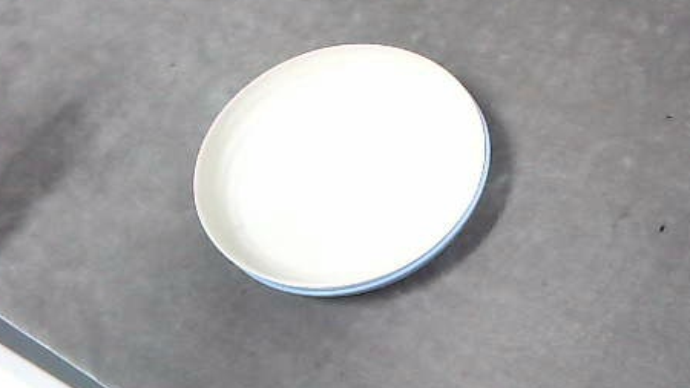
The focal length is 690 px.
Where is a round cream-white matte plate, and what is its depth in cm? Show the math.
Location: (344, 164)
Endpoints: (242, 267), (442, 68)
Span in the image = sqrt((442 - 242)**2 + (267 - 68)**2) = 282 px
True span ~ 19.6 cm
Depth = focal length * true span / span in the image = 690 * 19.6 / 282 = 48.0 cm
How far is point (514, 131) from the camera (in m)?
0.486
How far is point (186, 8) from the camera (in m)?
0.630
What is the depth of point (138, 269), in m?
0.506
